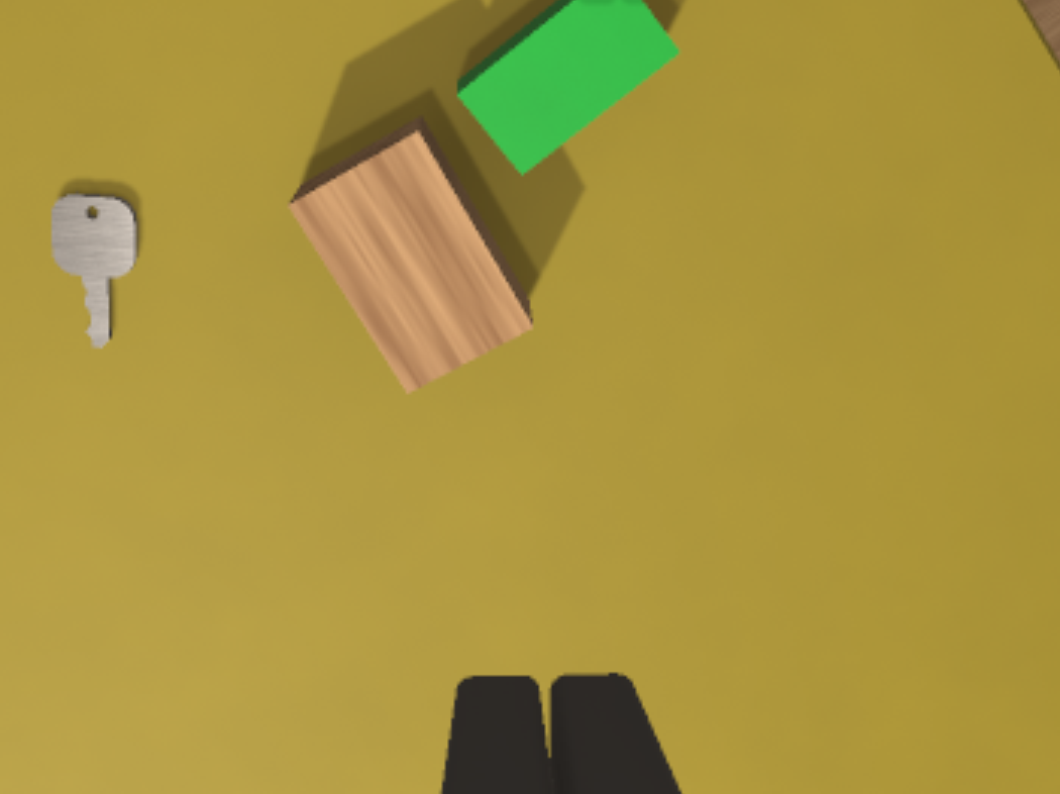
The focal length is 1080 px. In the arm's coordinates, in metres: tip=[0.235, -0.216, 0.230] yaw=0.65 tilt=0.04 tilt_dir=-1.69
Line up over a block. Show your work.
Block: at (413, 256)
Spot straight below the gripper: (493, 206)
Error right in the picture ~ -0.024 m
Error up in the picture ~ -0.008 m
Picture right, in the arm's axes = (cos(yaw), sin(yaw)) = (cos(0.65), sin(0.65)) = (0.796, 0.605)
Picture up, in the arm's axes = (-sin(yaw), cos(yaw)) = (-0.605, 0.796)
Move = error right * picture right + error up * picture up = -0.024 * (0.796, 0.605) + (-0.008) * (-0.605, 0.796) = (-0.014, -0.021) m
Goal = tip + move = (0.235, -0.216) + (-0.014, -0.021) = (0.221, -0.237) m
Length of the move = sqrt((-0.014)**2 + (-0.021)**2) = 0.025 m
Lined up to begin with (within 0.02 m)? 0.025 >= 0.02, so no
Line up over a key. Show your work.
Key: at (95, 250)
Spot straight below the gripper: (493, 206)
Error right in the picture ~ -0.122 m
Error up in the picture ~ -0.013 m
Picture right, in the arm's axes = (cos(yaw), sin(yaw)) = (cos(0.65), sin(0.65)) = (0.796, 0.605)
Picture up, in the arm's axes = (-sin(yaw), cos(yaw)) = (-0.605, 0.796)
Move = error right * picture right + error up * picture up = -0.122 * (0.796, 0.605) + (-0.013) * (-0.605, 0.796) = (-0.089, -0.084) m
Goal = tip + move = (0.235, -0.216) + (-0.089, -0.084) = (0.146, -0.300) m
Length of the move = sqrt((-0.089)**2 + (-0.084)**2) = 0.122 m
Lined up to begin with (within 0.02 m)? 0.122 >= 0.02, so no
